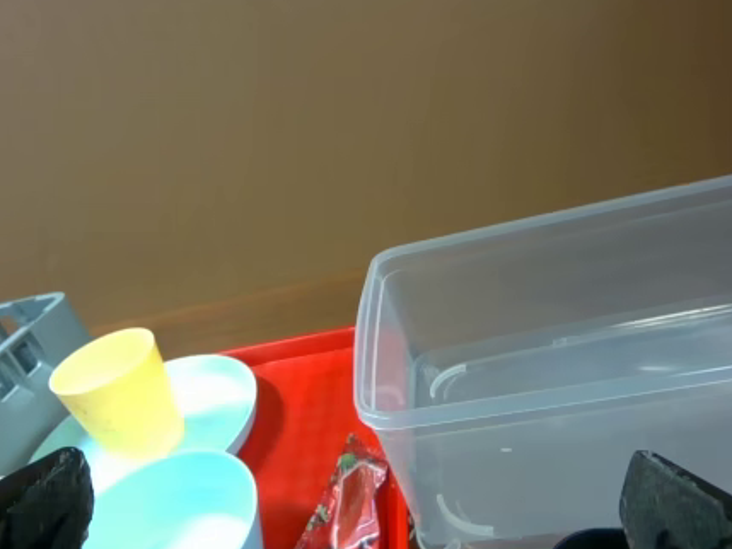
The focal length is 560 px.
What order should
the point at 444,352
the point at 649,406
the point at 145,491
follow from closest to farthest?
the point at 649,406 → the point at 145,491 → the point at 444,352

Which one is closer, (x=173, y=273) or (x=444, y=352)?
(x=444, y=352)

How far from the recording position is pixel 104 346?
40.7 centimetres

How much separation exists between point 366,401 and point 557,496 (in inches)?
4.11

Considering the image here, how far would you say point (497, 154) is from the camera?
574 millimetres

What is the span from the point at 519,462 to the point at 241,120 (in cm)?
45.1

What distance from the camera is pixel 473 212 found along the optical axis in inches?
23.69

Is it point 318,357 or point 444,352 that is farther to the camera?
point 318,357

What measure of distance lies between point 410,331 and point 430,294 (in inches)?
1.33

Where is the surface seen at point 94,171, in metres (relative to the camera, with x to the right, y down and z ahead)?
(-0.301, -0.115, 0.607)

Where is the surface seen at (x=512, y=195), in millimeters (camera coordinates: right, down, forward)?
(156, -84, 591)

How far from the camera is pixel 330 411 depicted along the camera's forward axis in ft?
1.356

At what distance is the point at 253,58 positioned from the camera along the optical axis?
54.8 centimetres

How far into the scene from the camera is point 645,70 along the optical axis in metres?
0.532

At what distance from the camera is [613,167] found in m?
0.572

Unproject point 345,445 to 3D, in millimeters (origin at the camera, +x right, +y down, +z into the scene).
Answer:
(-13, 112, 361)

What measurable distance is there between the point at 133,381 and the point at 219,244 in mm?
289

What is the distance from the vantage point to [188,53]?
549 mm

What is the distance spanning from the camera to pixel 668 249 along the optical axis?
369 mm

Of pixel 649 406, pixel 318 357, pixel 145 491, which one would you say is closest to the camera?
pixel 649 406

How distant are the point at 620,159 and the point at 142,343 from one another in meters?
0.486

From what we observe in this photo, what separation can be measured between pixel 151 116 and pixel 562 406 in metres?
0.515

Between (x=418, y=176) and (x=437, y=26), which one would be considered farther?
(x=418, y=176)
